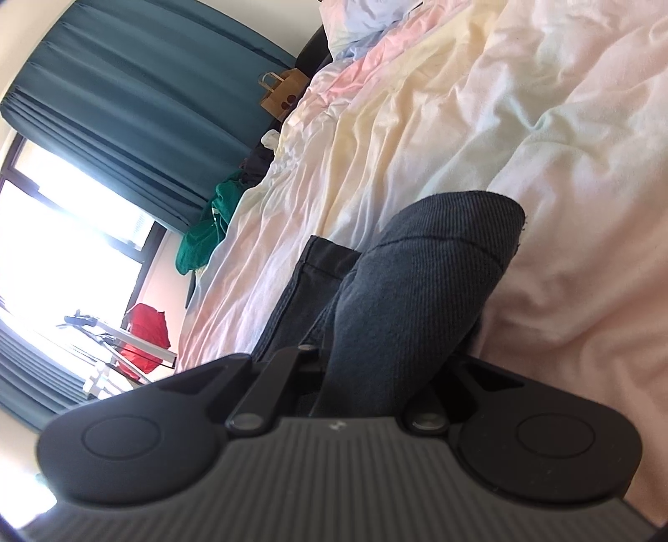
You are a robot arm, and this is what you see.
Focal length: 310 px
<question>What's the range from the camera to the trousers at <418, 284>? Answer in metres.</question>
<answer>0.070 meters.</answer>
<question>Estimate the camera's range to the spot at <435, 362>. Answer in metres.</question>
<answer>0.066 meters.</answer>
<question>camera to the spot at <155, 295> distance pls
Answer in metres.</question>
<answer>1.694 meters.</answer>
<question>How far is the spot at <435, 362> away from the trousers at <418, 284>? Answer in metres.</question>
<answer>0.019 meters.</answer>
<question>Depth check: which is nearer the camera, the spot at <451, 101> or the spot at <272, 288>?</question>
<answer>The spot at <451, 101>.</answer>
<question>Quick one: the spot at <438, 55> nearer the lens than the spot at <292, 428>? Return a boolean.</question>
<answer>False</answer>
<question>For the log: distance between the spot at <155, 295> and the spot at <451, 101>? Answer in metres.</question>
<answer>1.959 meters.</answer>
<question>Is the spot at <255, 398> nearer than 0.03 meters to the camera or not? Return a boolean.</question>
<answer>False</answer>
